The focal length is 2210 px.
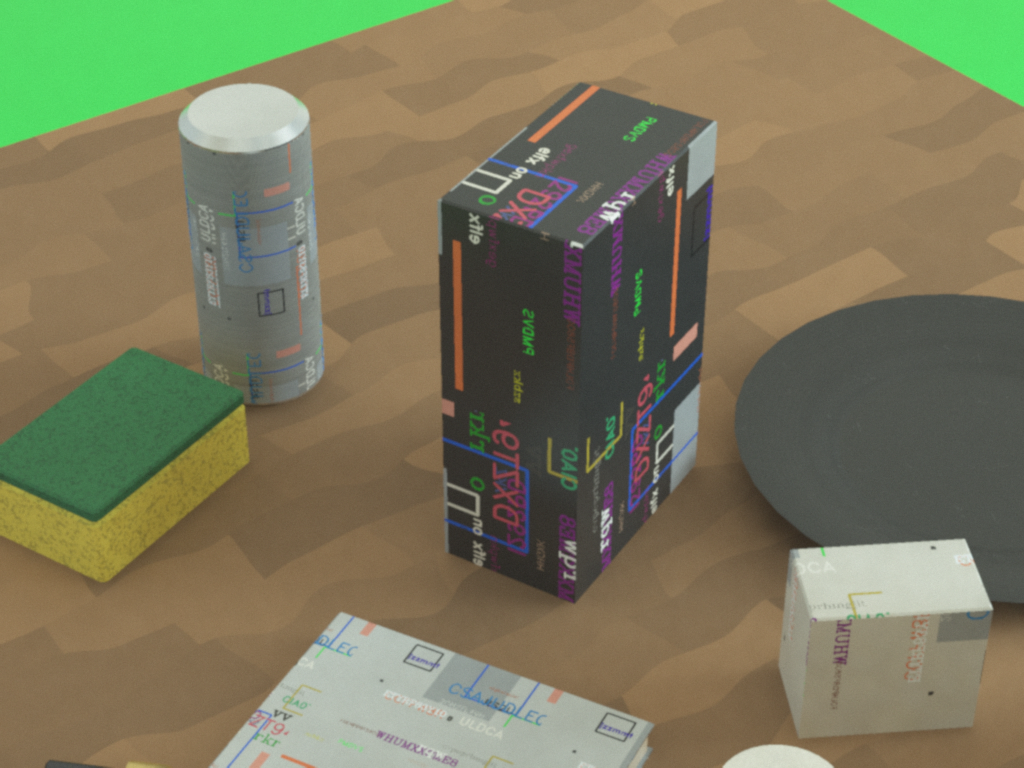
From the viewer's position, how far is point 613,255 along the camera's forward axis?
2.573 feet

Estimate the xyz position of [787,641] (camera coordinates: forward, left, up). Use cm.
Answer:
(81.0, -10.1, -9.4)

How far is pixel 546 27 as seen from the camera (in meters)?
1.25

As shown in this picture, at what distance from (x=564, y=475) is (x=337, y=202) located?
318 millimetres

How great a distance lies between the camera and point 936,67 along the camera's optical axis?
1209 mm

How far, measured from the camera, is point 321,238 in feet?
3.51

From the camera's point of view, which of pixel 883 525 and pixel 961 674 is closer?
pixel 961 674

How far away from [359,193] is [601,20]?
22.6 centimetres

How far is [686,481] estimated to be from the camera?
920 millimetres

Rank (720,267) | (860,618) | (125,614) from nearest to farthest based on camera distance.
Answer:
(860,618) < (125,614) < (720,267)

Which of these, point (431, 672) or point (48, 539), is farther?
point (48, 539)

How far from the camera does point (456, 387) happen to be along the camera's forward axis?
0.83 m

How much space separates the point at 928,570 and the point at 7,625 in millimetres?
348

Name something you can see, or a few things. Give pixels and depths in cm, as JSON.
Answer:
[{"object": "can", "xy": [254, 240], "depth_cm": 90.5}, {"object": "sponge", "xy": [119, 462], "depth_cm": 86.9}]

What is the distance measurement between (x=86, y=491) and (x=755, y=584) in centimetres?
26.3

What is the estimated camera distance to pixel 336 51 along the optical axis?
122.3cm

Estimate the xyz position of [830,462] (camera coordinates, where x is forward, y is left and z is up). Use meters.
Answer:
(0.920, -0.132, -0.033)

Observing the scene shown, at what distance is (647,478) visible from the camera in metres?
0.88
